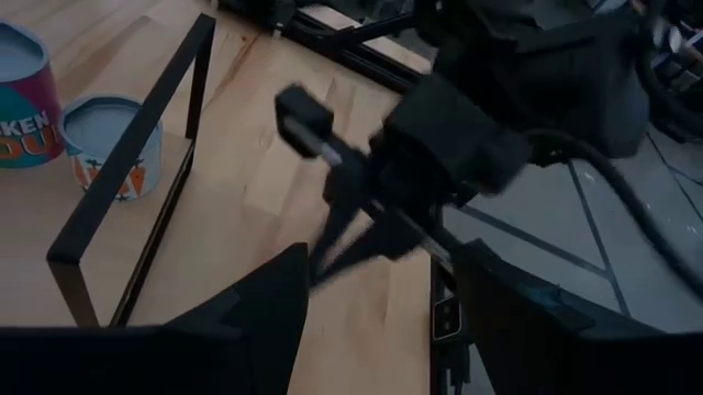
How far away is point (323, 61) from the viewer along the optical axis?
24.51 inches

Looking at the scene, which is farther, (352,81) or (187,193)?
(352,81)

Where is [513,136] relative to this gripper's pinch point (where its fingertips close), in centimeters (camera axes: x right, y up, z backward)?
(7.1, 5.2, -7.1)

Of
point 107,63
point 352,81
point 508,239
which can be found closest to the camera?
point 107,63

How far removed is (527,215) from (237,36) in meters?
2.006

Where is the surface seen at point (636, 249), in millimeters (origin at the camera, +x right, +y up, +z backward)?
(1959, -339, -2437)

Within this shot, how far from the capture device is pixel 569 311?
0.214 ft

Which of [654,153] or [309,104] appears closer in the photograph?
[309,104]

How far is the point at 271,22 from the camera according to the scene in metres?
0.589

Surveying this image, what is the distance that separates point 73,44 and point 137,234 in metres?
0.298

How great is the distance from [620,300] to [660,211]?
4.569ft

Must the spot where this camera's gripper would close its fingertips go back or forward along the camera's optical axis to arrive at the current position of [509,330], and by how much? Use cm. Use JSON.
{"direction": "back", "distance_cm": 3.3}

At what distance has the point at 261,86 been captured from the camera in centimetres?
51.7

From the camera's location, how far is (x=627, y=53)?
18.2cm

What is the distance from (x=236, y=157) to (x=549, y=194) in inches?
95.20

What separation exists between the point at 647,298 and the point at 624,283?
17.7 cm

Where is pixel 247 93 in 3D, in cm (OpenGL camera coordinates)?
(-14.9, 15.0, -49.6)

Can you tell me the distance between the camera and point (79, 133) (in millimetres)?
256

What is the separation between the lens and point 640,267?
232.2 centimetres

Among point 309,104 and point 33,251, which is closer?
point 309,104

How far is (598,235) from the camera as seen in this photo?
2.327m

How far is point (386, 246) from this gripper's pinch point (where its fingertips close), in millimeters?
105

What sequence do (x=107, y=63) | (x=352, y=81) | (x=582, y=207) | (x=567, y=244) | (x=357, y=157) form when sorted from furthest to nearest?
(x=582, y=207) > (x=567, y=244) > (x=352, y=81) > (x=107, y=63) > (x=357, y=157)

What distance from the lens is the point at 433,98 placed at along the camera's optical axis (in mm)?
177

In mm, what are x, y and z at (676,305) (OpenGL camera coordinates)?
(2042, -665, -2229)

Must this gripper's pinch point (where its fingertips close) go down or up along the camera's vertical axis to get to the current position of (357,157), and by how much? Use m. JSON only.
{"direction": "up", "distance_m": 0.046}

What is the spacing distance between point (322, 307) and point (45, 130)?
0.277 metres
